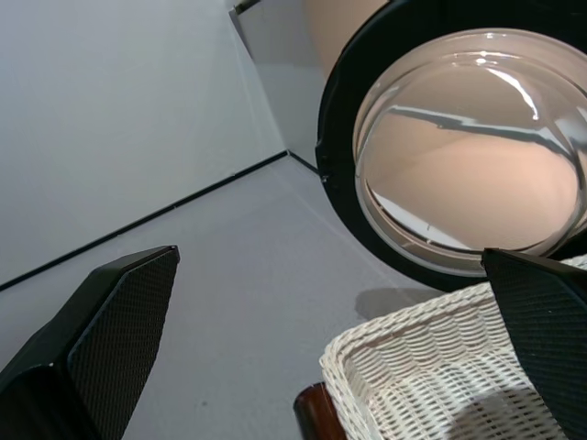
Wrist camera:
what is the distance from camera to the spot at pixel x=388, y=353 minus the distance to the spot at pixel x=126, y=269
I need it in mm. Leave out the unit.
209
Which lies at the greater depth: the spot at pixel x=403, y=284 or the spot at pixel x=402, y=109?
spot at pixel x=403, y=284
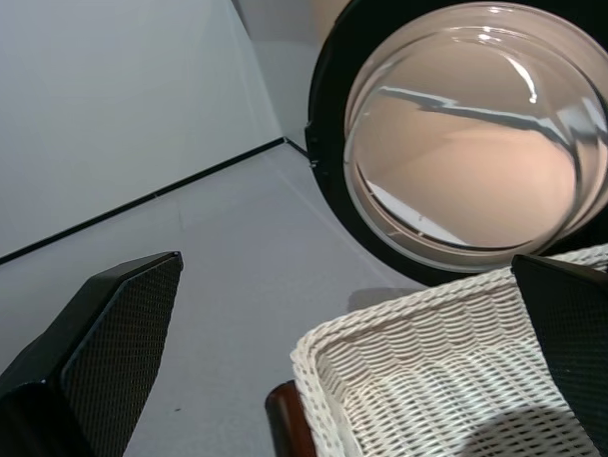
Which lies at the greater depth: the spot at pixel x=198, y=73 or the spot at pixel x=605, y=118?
spot at pixel x=198, y=73
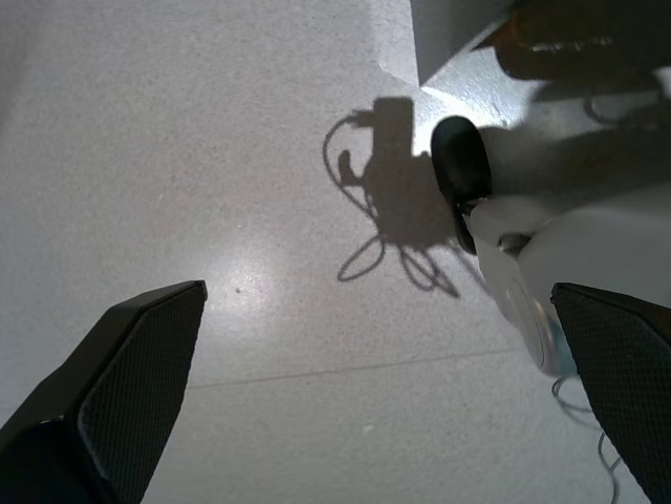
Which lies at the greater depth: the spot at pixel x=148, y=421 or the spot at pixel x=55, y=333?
spot at pixel x=55, y=333
